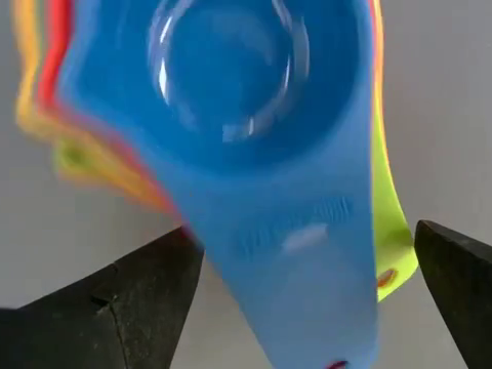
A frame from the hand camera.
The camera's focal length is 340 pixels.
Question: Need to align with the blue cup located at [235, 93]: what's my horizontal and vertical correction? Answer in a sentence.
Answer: The horizontal and vertical correction to target the blue cup located at [235, 93] is 0.02 m to the left and 0.05 m up.

